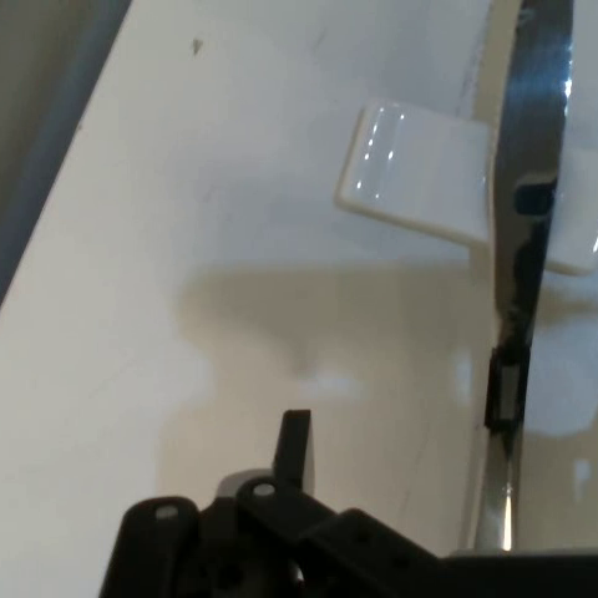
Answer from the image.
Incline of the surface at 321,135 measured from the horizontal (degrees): 0°
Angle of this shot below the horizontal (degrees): 75°
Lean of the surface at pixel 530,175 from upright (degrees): 83°
